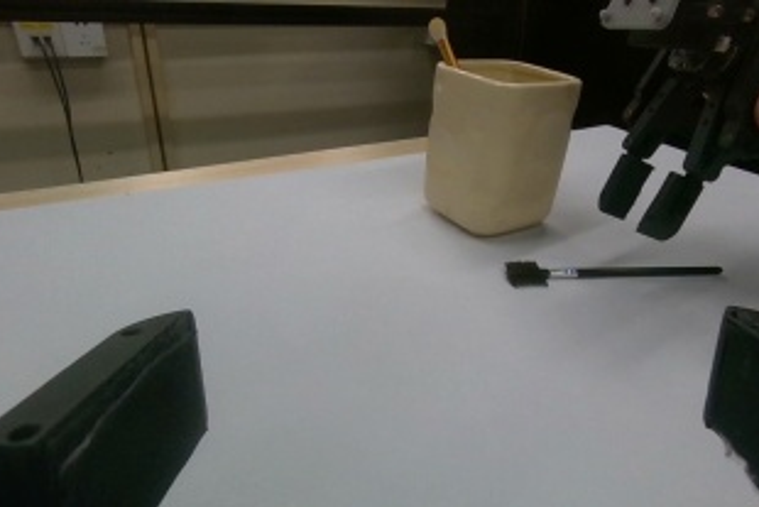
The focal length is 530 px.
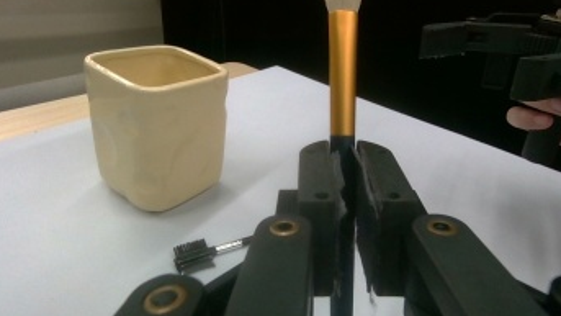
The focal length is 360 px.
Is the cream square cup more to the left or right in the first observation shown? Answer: right
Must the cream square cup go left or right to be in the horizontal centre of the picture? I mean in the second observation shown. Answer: right
